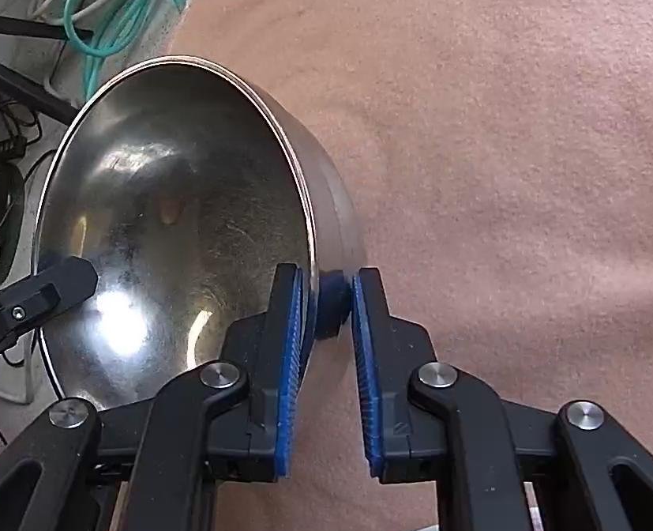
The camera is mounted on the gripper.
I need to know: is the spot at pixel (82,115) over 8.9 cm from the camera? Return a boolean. true
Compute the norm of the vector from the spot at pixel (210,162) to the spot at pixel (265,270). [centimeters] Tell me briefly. Looks like 4.6 cm.
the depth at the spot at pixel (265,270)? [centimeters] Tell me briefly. Estimated at 16.6 cm.
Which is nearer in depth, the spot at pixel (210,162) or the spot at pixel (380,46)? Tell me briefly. the spot at pixel (210,162)
